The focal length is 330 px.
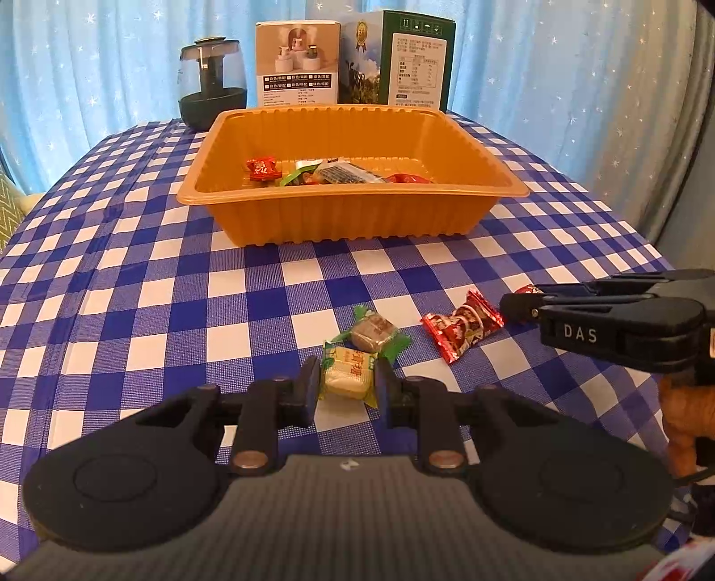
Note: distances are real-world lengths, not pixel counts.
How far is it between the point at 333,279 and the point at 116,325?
163 mm

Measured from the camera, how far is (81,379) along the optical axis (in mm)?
157

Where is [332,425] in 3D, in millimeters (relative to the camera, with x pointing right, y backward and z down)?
(-8, -160, 73)

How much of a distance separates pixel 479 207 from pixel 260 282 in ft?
0.608

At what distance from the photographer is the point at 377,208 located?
244 millimetres

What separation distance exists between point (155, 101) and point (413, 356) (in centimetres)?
93.8

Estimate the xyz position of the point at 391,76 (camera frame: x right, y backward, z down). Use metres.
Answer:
(0.063, -0.418, -0.301)

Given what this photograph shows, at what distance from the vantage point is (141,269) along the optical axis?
0.236 meters

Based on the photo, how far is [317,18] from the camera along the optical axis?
53.9 cm

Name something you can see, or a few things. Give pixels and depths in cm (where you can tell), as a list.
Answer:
- green box [402,58]: 40.2 cm
- red-and-white candy [462,323]: 19.8 cm
- dark glass humidifier [213,80]
- green wrapper [346,373]: 14.7 cm
- orange tray [349,192]: 21.3 cm
- white box [296,67]: 44.4 cm

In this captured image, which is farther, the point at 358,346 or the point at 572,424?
the point at 358,346

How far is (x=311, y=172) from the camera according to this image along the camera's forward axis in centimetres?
31.4

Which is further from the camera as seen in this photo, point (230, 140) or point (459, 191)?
point (230, 140)

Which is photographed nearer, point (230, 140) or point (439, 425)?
point (439, 425)

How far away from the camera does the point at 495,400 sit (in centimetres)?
8.3

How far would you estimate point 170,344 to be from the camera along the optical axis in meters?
0.188

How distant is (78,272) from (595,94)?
1.232m

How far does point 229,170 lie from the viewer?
303mm
